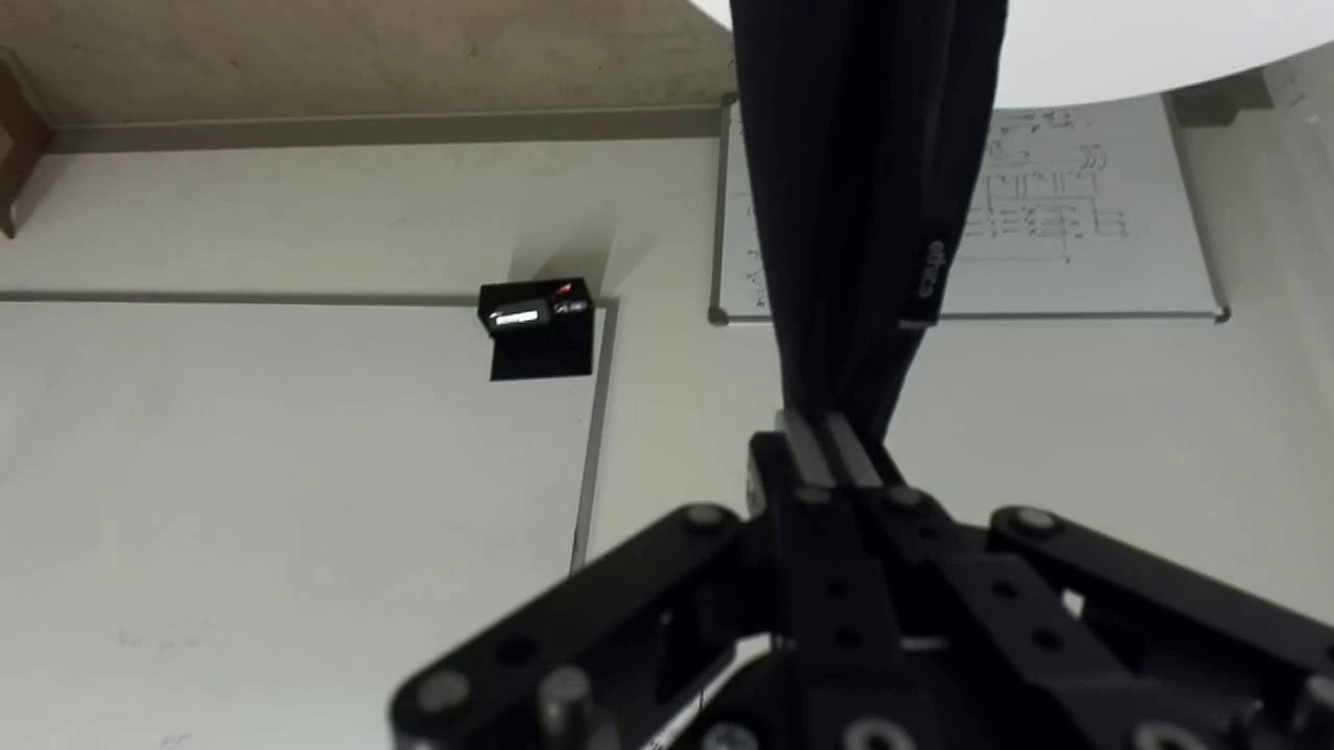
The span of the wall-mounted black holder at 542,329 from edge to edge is 0.20m.
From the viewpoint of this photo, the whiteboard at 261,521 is 1.40m away.
